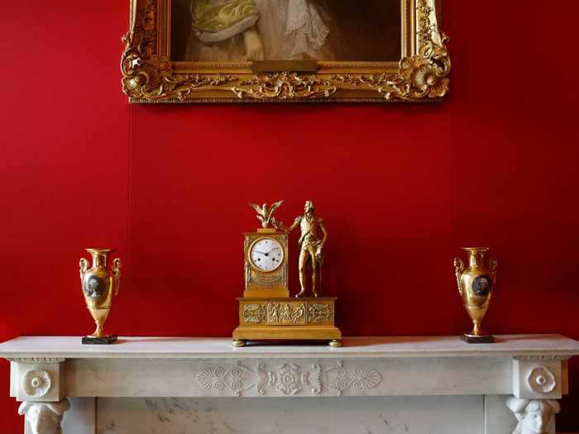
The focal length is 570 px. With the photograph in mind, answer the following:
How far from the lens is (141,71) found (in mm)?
3479

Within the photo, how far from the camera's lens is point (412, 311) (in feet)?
11.5

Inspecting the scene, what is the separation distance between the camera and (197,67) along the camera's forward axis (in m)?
3.53

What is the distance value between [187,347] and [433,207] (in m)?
1.71

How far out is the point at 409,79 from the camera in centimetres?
352

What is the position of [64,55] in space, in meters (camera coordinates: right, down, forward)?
(-1.42, -1.02, 3.59)

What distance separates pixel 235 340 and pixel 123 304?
813 millimetres

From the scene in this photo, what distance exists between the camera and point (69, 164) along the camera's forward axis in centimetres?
355

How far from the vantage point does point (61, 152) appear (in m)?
3.55

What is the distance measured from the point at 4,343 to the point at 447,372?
8.10ft

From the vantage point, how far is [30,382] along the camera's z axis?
9.98 ft

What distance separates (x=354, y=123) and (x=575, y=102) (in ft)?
4.59

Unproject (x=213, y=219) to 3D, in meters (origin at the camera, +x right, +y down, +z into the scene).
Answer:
(-0.47, 0.02, 3.53)

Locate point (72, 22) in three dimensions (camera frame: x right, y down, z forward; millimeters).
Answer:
(-1375, -1231, 3596)

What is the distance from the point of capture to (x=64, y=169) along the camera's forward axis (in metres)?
3.55

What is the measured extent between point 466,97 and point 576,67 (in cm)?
73

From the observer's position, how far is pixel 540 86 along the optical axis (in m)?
3.59

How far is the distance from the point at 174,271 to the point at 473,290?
5.82 ft
